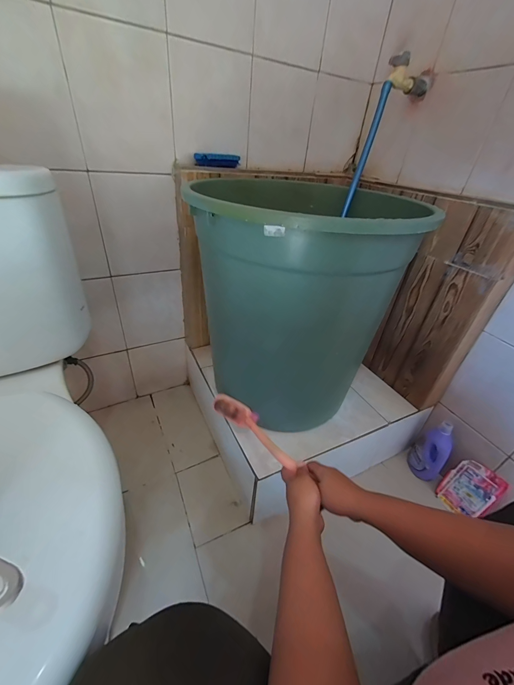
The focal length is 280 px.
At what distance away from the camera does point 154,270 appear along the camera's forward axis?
0.81 metres

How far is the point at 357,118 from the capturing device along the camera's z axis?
85.2 cm

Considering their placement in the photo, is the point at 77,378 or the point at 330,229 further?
the point at 77,378

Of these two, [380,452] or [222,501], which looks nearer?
[222,501]

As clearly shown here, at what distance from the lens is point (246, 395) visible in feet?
2.21

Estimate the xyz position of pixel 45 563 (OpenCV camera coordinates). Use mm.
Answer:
(-211, 221, 282)

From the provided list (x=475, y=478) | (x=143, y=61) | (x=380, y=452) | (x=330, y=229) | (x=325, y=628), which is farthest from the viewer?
(x=380, y=452)

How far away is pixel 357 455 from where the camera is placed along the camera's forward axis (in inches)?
34.03

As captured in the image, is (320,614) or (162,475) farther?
(162,475)

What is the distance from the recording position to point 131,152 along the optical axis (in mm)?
649

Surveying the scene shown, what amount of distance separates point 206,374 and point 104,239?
45.3 centimetres

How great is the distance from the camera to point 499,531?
12.57 inches

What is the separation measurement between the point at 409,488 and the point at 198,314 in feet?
2.67

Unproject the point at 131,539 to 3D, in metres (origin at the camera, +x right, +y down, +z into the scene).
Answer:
(-0.297, 0.468, 0.672)

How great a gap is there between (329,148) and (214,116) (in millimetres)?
376

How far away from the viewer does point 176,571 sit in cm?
67.6

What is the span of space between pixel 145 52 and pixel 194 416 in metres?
0.94

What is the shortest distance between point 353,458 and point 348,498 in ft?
1.62

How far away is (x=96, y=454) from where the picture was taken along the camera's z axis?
0.40 meters

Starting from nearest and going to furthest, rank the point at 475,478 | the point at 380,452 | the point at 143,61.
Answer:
the point at 143,61
the point at 475,478
the point at 380,452

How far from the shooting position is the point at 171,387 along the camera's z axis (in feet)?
3.57

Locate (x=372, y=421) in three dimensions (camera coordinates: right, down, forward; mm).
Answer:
(311, 214, 763)

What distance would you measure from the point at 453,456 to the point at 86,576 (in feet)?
2.91
